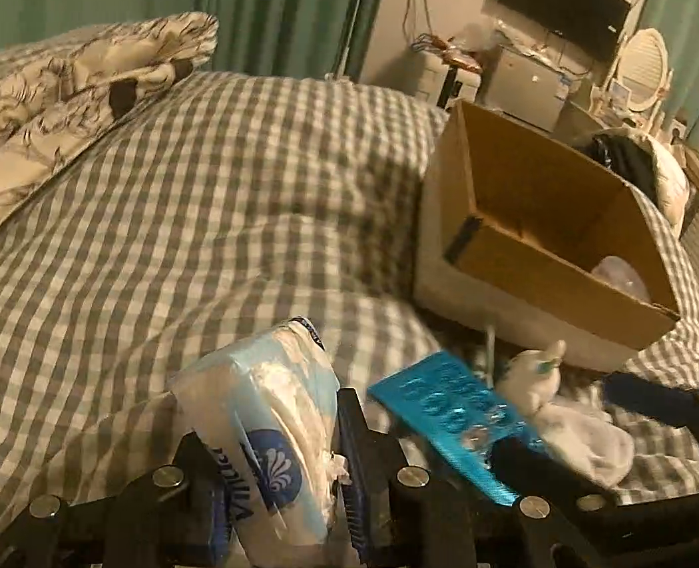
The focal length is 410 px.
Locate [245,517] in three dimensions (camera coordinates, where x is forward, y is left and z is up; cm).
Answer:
(7.0, 1.9, -4.6)

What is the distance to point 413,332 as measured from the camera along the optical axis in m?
0.244

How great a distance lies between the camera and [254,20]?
1.794 m

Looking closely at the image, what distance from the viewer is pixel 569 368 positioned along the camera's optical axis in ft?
1.050

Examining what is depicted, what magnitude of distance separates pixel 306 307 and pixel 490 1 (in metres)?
2.170

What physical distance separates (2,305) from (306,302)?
217 millimetres

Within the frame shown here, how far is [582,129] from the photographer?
5.706 feet

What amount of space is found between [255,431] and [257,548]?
0.028m

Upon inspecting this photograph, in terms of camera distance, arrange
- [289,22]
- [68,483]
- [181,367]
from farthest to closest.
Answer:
1. [289,22]
2. [181,367]
3. [68,483]

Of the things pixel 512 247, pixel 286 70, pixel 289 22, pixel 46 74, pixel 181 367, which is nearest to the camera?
pixel 181 367

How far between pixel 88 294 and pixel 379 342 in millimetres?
197

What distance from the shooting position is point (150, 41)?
386 millimetres

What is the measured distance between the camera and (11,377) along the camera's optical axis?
189 mm

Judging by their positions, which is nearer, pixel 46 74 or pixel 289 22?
pixel 46 74

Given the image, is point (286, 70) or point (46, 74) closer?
point (46, 74)

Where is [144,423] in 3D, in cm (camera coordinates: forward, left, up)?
(16.1, 9.1, -6.4)

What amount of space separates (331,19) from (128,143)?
197.1cm

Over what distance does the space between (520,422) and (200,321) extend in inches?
7.30

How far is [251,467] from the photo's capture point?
0.221 feet

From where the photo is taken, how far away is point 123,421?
164mm

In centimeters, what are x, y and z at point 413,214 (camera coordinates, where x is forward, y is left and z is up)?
(37.1, -5.9, 6.3)

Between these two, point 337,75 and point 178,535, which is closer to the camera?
point 178,535

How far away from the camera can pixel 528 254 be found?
0.239m
